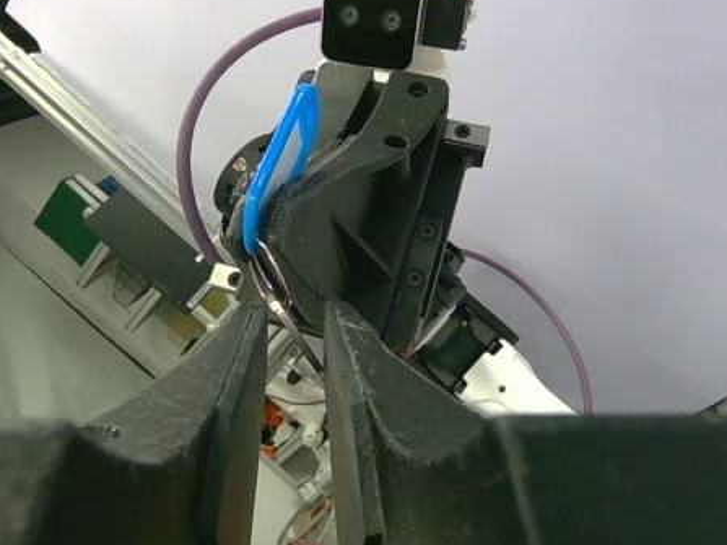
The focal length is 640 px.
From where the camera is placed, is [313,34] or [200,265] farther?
[200,265]

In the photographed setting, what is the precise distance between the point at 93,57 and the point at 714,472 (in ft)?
2.60

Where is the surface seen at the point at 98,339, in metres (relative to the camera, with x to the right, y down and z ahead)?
(-1.418, 0.357, 3.336)

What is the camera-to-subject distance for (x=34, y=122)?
3.69 m

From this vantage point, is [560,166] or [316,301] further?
[560,166]

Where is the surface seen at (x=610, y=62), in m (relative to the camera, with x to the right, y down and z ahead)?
(0.226, -0.193, 0.596)

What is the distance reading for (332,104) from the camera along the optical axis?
8.93 inches

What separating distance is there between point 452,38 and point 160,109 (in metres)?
0.53

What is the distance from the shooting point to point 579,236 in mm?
677

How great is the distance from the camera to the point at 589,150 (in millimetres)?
636

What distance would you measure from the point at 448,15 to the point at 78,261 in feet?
11.23

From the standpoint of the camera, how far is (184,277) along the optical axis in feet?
3.00

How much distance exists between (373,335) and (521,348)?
661 mm

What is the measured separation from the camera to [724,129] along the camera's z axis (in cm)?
60.4

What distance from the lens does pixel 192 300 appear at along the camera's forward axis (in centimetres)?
92.5

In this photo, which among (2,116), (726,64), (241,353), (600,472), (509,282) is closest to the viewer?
(600,472)

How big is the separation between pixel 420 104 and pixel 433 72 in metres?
0.05

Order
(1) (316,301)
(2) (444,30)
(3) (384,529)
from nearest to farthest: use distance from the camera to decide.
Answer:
(3) (384,529)
(1) (316,301)
(2) (444,30)

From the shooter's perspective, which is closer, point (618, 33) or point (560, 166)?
point (618, 33)

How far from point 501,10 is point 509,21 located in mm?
13

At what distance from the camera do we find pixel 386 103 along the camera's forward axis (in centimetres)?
22.7

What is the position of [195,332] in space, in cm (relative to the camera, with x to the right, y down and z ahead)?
(-84.9, 30.3, 320.3)

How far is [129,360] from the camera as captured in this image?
3.36 meters
